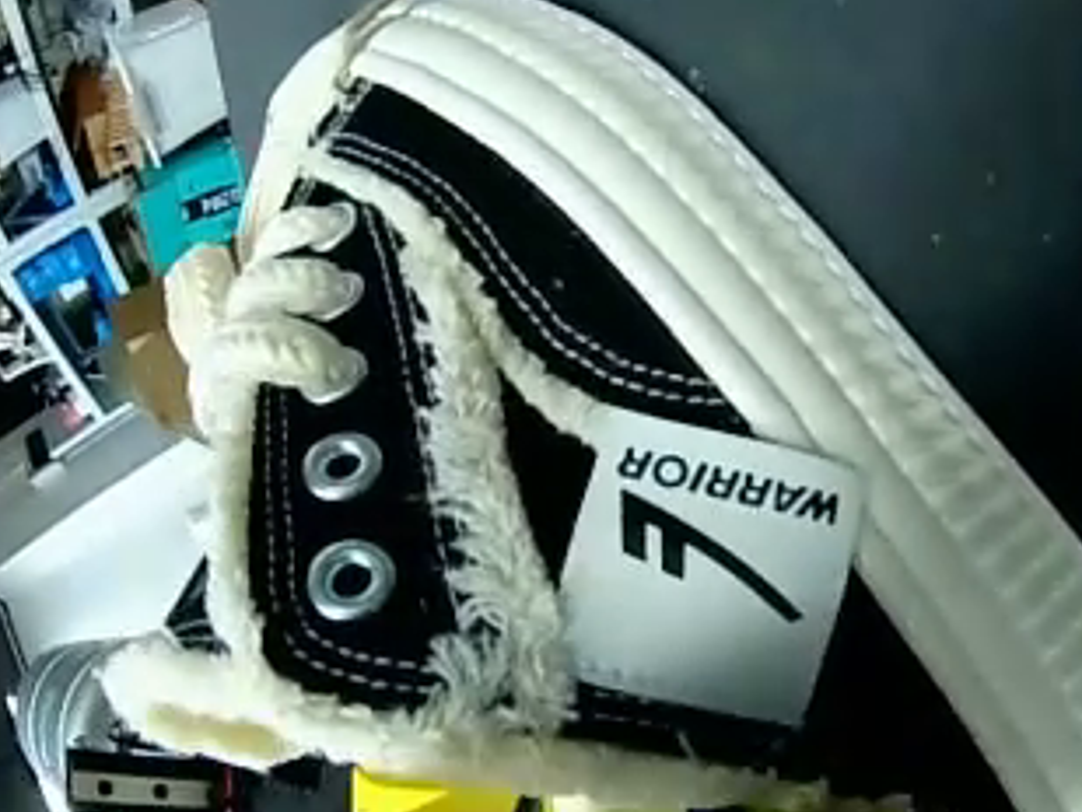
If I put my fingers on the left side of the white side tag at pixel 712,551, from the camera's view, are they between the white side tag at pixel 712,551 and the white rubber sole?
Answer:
No.
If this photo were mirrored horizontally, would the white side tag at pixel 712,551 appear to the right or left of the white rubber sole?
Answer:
Right.
